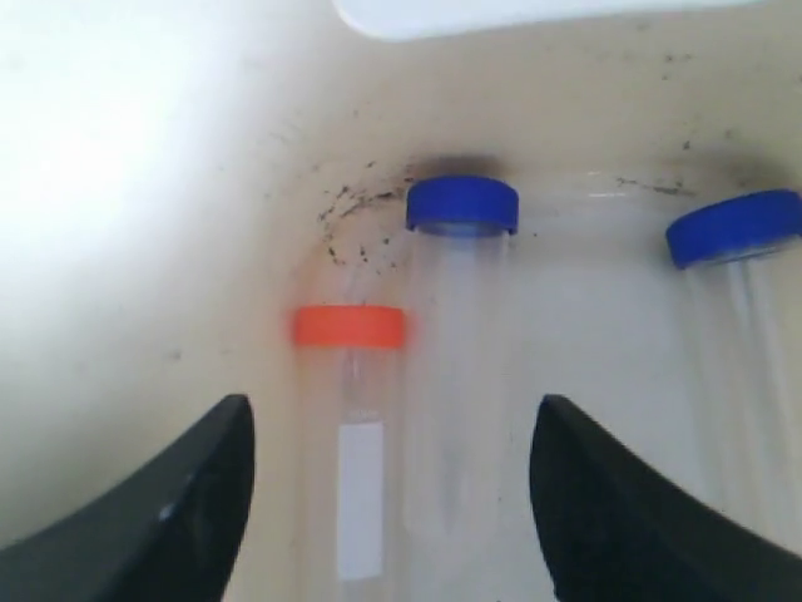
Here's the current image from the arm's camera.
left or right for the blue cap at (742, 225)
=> Right.
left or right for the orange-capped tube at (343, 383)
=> Left.
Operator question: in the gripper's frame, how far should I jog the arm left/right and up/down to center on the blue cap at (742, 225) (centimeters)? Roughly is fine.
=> Right 10 cm, up 3 cm.
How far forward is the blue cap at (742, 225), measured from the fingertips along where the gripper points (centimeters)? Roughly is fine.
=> About 6 cm.
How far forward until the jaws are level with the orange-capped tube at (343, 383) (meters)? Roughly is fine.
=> About 0.08 m.
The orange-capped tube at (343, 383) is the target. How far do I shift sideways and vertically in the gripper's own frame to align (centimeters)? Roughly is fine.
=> Left 2 cm, down 3 cm.
